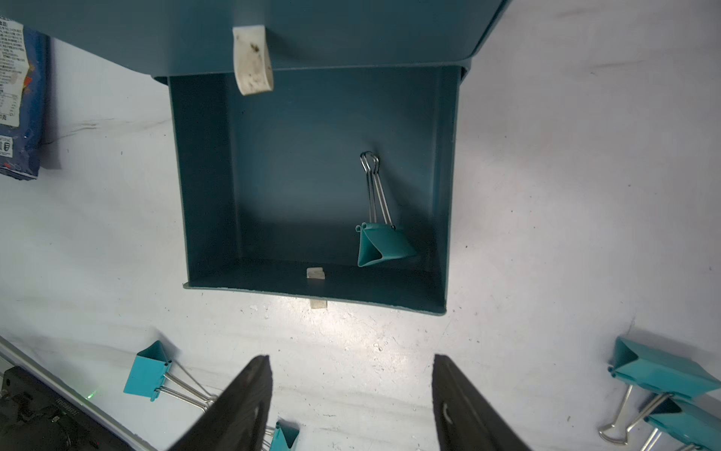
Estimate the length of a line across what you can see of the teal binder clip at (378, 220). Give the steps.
Real span ≈ 8.6 cm
Edge pixels: (363, 152), (387, 260)
Apparent span = √((387 - 363)² + (260 - 152)²) = 111 px
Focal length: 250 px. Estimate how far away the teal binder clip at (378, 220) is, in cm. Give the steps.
Depth = focal length · real span / apparent span = 250 · 8.6 / 111 = 19.4 cm
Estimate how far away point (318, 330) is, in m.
0.24
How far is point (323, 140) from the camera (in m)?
0.21
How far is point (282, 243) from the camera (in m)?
0.23
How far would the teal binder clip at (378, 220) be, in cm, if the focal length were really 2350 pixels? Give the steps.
Depth = focal length · real span / apparent span = 2350 · 8.6 / 111 = 182.1 cm
